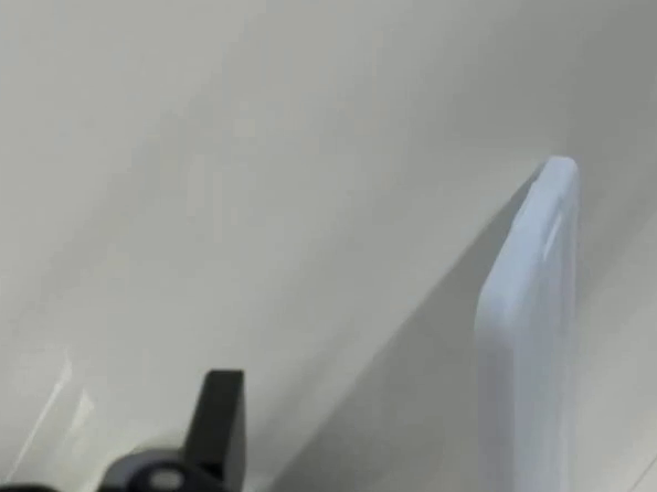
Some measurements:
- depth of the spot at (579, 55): 44.4cm
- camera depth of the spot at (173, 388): 37.3cm
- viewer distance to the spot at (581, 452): 53.9cm
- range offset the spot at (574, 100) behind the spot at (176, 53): 11.6cm
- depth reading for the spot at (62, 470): 35.6cm
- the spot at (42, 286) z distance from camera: 33.1cm
